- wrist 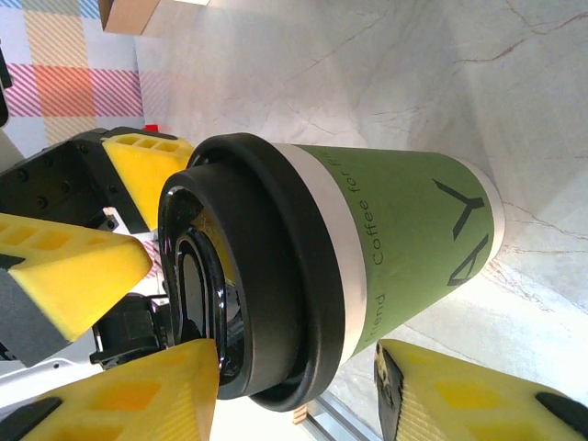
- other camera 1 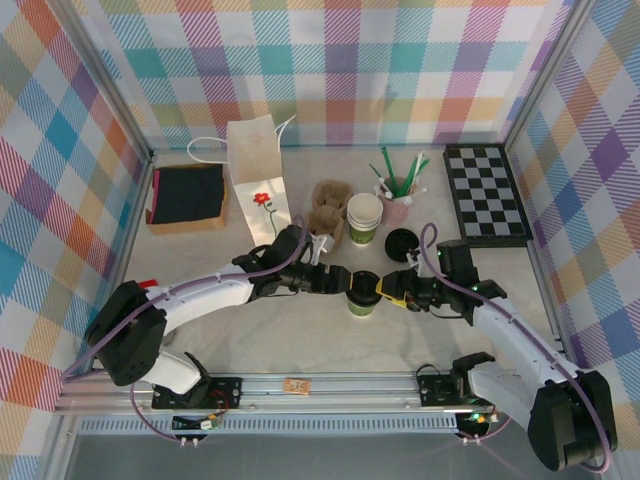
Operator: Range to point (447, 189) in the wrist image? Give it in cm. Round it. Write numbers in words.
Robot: thirteen centimetres
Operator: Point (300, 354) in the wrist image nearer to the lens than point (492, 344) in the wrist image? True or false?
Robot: true
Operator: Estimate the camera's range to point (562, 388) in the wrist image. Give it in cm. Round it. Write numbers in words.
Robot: fifteen centimetres
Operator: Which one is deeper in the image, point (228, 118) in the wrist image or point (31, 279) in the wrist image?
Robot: point (228, 118) in the wrist image
